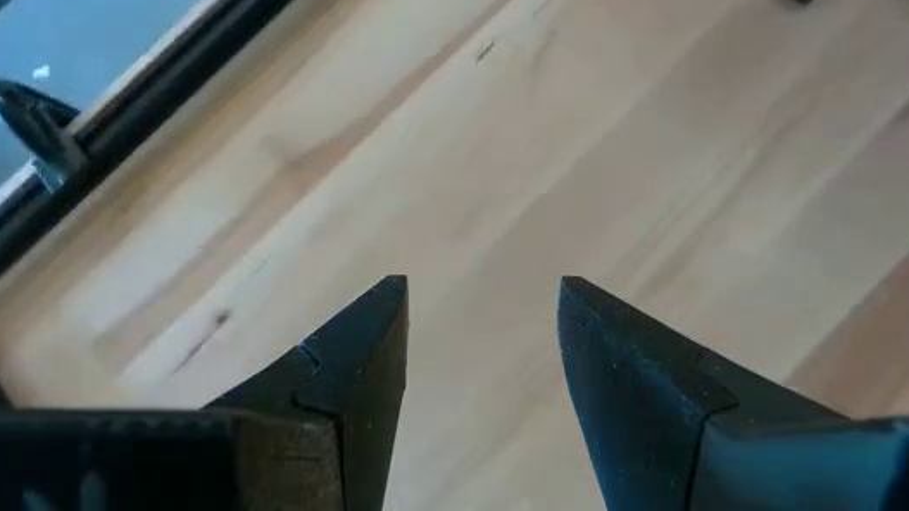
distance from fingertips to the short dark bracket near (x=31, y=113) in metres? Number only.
0.312
